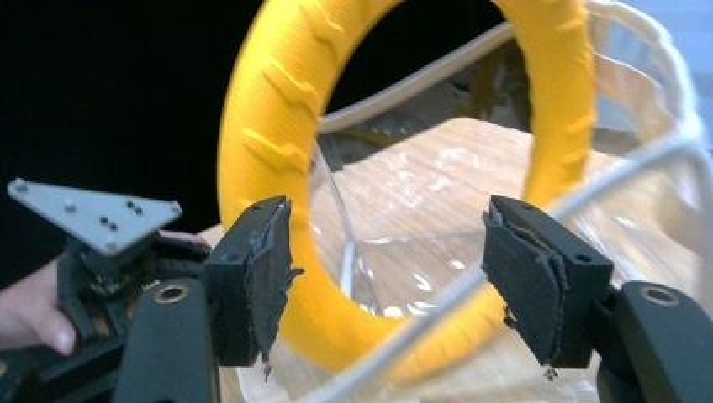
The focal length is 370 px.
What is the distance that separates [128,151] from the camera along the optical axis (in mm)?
988

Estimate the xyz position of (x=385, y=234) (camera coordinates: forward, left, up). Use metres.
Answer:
(0.421, -0.034, -0.038)

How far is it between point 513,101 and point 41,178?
4.858ft

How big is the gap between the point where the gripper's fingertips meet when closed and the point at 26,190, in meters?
0.228

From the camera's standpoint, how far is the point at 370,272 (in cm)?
37.3

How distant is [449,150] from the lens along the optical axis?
55.4cm

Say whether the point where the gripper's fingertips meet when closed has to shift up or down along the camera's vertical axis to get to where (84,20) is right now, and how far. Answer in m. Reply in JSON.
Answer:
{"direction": "up", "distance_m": 0.422}

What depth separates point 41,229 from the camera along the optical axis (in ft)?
3.060

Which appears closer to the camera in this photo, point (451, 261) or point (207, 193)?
point (451, 261)

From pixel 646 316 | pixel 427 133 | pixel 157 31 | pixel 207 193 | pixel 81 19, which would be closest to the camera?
pixel 646 316

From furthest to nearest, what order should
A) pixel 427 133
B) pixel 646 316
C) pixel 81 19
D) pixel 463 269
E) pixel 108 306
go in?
pixel 81 19, pixel 427 133, pixel 463 269, pixel 108 306, pixel 646 316

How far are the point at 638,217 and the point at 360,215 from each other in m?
0.296

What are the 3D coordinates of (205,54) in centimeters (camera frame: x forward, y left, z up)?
(101.2, 41.7, 40.9)

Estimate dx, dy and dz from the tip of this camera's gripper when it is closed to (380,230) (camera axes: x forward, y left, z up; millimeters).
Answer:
(314, -20, -28)

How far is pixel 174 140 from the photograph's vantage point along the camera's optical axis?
3.433ft

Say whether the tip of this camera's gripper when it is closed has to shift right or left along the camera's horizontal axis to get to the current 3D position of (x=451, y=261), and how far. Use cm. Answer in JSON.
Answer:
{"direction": "right", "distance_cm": 8.6}

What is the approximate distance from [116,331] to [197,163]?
94.4 centimetres

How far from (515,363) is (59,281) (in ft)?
1.063

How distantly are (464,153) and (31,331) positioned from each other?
50.7 cm

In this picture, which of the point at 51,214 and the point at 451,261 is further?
the point at 451,261

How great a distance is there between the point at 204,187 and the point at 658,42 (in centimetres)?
113.9

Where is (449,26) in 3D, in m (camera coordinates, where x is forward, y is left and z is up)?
(1.270, -0.328, 0.612)

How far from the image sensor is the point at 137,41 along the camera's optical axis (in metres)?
0.907

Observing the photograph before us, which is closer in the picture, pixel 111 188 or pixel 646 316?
pixel 646 316

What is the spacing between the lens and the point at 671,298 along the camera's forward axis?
0.062m

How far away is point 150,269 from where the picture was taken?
27.5 cm

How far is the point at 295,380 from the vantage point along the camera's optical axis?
294 mm
